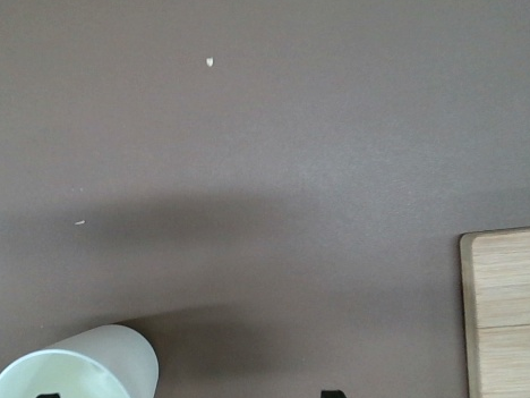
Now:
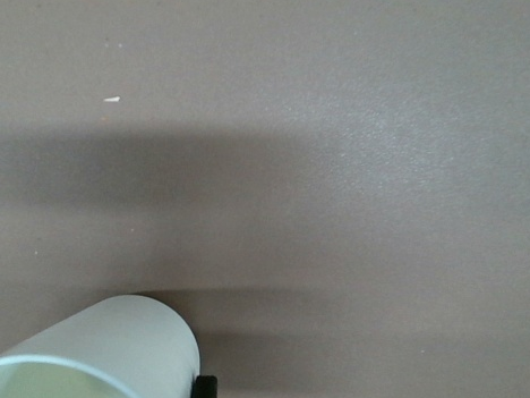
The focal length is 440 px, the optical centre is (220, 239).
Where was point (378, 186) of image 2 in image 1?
[253, 256]
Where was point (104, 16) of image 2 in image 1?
[70, 174]
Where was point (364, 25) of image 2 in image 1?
[226, 160]
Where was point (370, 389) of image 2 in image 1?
[274, 391]
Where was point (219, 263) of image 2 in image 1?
[161, 319]
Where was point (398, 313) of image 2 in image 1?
[282, 337]
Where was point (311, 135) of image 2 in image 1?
[206, 230]
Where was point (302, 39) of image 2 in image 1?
[191, 173]
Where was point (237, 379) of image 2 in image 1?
[184, 396]
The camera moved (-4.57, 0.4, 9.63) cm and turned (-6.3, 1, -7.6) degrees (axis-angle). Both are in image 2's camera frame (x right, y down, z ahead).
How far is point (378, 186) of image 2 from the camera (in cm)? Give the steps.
Same point in image 1: (253, 256)
Lens distortion: small
Without the rotation = (253, 256) rotated by (6.3, -1, 7.6) degrees = (246, 211)
Shift in x = 246 − 378 = -132 px
Pixels from centre = 246 − 220 = 26 px
Depth = (focal length × move right − pixels from centre × move ahead) ÷ shift = (440 × (-4.57) − 26 × 9.63) ÷ (-132) = (-2010.8 − 250.38) ÷ (-132) = -2261.18 ÷ (-132) = 17.1 cm
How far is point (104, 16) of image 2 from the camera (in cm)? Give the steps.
Same point in image 1: (70, 174)
Lens distortion: small
Without the rotation = (70, 174) rotated by (6.3, -1, 7.6) degrees = (71, 102)
Shift in y = 102 − 16 = 86 px
Pixels from centre = 102 − 239 = -137 px
Depth = (focal length × move down − pixels from centre × move ahead) ÷ shift = (440 × 0.4 − (-137) × 9.63) ÷ 86 = (176 − (-1319.31)) ÷ 86 = 1495.31 ÷ 86 = 17.4 cm
